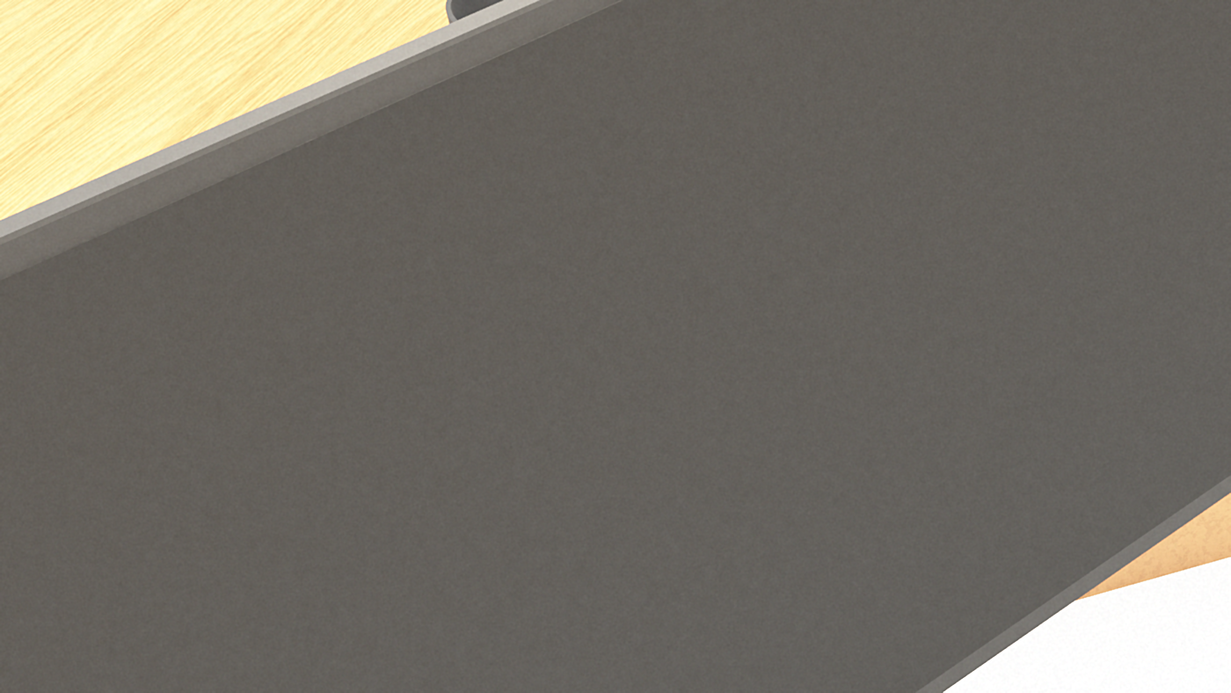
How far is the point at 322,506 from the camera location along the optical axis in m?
0.603

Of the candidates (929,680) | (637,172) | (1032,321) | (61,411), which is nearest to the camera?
(61,411)

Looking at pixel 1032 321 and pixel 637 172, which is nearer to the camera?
pixel 637 172

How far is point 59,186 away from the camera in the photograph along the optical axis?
2.544 m

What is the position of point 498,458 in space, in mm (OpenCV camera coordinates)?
(-31, 30, 639)

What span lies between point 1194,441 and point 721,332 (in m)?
0.292

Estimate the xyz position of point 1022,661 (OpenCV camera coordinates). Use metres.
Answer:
(0.177, 0.137, 1.041)

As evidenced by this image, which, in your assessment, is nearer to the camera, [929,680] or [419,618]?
[419,618]

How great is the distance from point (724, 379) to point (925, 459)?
0.386 ft

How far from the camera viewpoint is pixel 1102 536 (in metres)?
0.884

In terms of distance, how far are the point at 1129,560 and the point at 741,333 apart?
0.288 metres

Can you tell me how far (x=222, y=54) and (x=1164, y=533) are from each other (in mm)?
1990

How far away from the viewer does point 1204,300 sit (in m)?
0.853

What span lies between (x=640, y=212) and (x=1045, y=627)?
0.490m

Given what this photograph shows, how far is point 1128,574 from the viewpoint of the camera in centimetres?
107.0

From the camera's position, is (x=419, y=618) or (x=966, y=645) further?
(x=966, y=645)

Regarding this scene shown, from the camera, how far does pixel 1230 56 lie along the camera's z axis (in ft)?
2.592

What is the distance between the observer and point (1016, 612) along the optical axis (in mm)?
867

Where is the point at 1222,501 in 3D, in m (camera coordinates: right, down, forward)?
(0.270, 0.069, 1.063)

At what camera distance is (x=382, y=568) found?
2.063 feet

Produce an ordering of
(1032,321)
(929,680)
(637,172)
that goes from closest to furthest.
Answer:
(637,172)
(1032,321)
(929,680)

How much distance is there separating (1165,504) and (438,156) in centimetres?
42.9

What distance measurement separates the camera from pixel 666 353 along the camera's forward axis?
0.666 m
